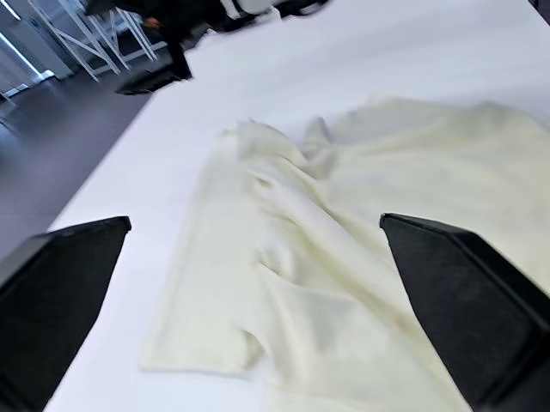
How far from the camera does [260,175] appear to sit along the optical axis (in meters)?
0.38

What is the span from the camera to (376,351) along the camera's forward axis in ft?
0.69

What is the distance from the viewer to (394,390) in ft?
0.64

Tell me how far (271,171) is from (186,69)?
0.16 meters

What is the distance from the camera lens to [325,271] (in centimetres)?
26.2

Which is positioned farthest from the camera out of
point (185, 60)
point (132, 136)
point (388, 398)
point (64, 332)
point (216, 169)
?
point (132, 136)

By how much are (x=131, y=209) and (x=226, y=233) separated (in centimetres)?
22.1

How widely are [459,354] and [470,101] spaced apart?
381 mm

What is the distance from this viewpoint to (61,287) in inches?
2.60

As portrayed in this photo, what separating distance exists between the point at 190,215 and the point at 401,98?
345 mm

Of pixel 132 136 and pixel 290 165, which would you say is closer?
pixel 290 165

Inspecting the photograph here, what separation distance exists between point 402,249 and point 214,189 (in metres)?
0.34

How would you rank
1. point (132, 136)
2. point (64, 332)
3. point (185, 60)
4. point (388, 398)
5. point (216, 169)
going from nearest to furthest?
point (64, 332)
point (388, 398)
point (185, 60)
point (216, 169)
point (132, 136)

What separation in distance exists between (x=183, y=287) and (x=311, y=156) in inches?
9.48

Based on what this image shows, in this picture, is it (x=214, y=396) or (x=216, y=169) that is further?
(x=216, y=169)

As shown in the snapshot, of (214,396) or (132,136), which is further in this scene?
(132,136)

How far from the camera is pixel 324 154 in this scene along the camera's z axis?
1.178ft

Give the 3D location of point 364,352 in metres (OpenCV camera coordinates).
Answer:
(0.072, 0.110, 0.213)

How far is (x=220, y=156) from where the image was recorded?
443 millimetres

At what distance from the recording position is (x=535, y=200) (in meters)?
0.24

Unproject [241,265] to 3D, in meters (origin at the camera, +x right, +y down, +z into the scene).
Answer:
(-0.040, 0.055, 0.298)

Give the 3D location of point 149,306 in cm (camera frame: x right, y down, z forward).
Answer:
(-14.8, 10.4, 30.6)

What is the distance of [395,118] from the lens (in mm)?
350
